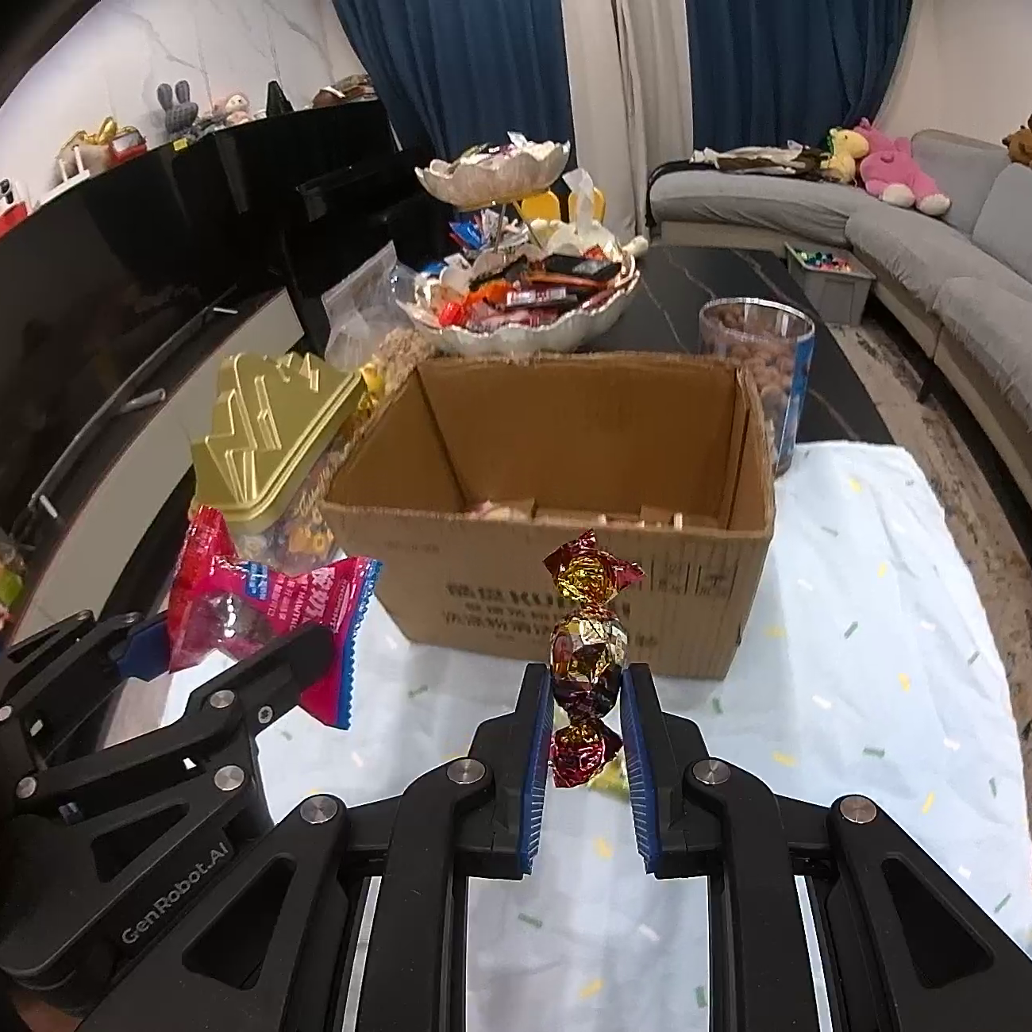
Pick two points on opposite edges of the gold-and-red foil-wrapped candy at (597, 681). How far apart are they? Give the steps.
Actual size ≈ 6.0 cm
Endpoints: (592, 531), (600, 769)
Size in pixels = √((600 - 592)² + (769 - 531)²) = 238 px
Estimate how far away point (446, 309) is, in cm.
48.3
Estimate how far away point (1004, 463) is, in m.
0.94
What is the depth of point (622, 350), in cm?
60.0
